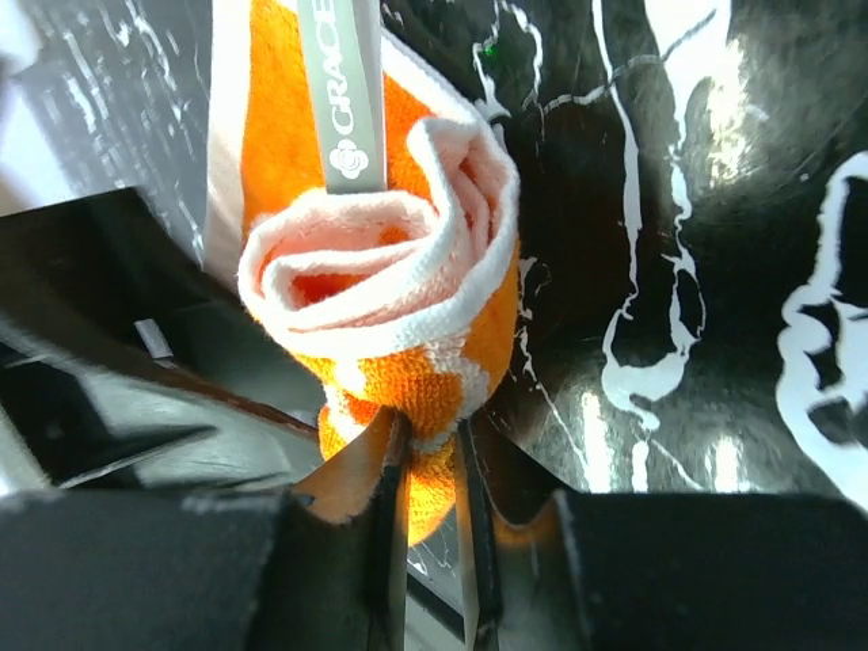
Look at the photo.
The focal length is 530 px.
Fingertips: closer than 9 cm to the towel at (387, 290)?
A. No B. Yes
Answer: B
